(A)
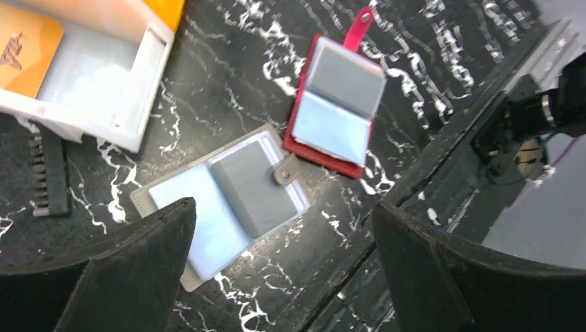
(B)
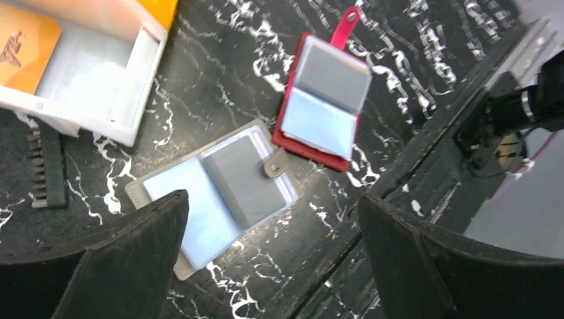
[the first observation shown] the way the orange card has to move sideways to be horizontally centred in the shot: right.
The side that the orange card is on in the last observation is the left.
